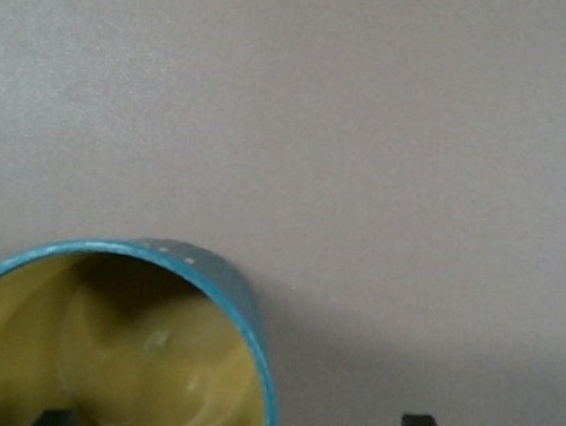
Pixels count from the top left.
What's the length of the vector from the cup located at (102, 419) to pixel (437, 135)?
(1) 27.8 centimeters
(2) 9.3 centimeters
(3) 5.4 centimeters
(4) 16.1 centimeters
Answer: 4
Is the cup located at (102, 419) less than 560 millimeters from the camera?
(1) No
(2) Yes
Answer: 2
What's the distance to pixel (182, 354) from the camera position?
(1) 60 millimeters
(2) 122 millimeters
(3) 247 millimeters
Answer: 3
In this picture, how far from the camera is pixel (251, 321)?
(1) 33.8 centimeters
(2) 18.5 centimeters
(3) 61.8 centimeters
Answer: 2
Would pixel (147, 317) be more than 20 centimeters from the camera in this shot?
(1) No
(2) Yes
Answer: 2
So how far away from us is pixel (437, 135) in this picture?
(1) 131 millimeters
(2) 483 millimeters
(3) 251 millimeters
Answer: 3
